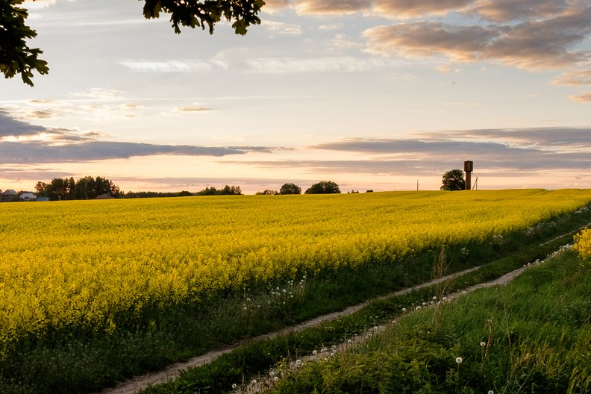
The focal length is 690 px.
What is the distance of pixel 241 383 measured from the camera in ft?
31.1

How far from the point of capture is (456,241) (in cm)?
2478

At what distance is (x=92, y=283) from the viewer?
14.2 metres

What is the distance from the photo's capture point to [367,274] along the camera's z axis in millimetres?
18362

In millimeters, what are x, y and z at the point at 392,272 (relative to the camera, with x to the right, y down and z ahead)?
(2618, 2126, 19000)

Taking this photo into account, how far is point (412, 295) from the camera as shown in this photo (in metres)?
16.3

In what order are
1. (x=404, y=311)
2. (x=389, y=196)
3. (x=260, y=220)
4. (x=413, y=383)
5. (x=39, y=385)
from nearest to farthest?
(x=413, y=383) → (x=39, y=385) → (x=404, y=311) → (x=260, y=220) → (x=389, y=196)

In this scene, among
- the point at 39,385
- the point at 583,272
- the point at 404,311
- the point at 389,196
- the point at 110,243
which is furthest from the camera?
the point at 389,196

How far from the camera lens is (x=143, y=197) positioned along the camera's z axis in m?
76.3

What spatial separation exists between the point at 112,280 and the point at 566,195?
6686 cm

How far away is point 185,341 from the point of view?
11.7 m

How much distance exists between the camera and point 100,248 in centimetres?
2074

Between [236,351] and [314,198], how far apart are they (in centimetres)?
5372

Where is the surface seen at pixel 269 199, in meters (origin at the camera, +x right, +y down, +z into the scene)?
(-2.50, 0.36, 61.59)

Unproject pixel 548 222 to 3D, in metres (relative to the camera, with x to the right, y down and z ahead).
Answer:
(13.59, 1.50, 38.11)

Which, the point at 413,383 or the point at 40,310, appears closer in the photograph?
the point at 413,383

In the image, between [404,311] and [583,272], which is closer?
[404,311]

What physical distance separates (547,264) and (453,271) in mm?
2857

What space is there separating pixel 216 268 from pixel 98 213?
1085 inches

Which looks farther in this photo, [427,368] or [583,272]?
[583,272]

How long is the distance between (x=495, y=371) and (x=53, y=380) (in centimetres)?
580

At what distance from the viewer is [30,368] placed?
368 inches

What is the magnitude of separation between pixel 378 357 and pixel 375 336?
96.6 inches
